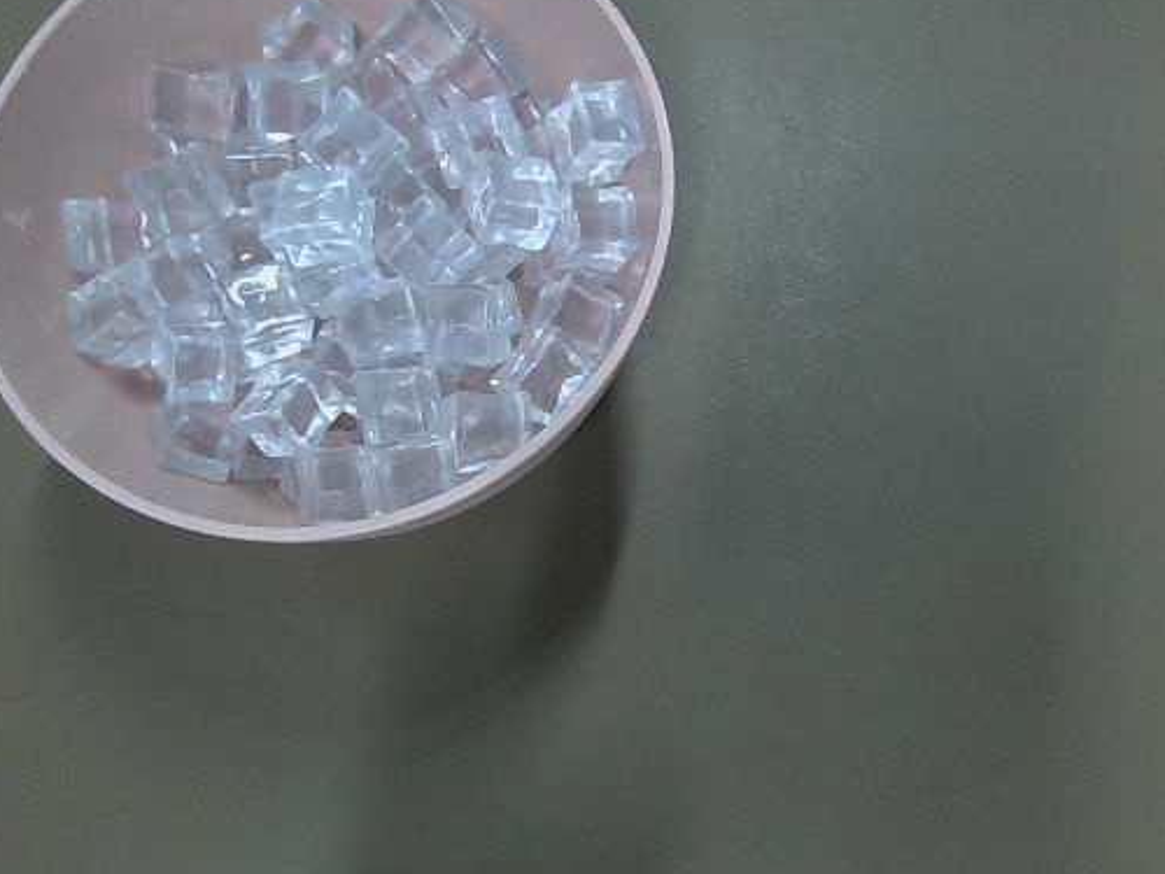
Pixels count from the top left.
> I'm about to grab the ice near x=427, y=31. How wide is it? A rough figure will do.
3 cm
